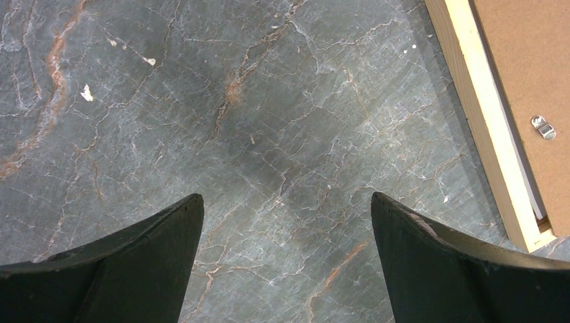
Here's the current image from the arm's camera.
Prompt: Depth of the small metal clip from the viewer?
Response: 0.221 m

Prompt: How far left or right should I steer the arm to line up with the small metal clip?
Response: 0.198 m to the right

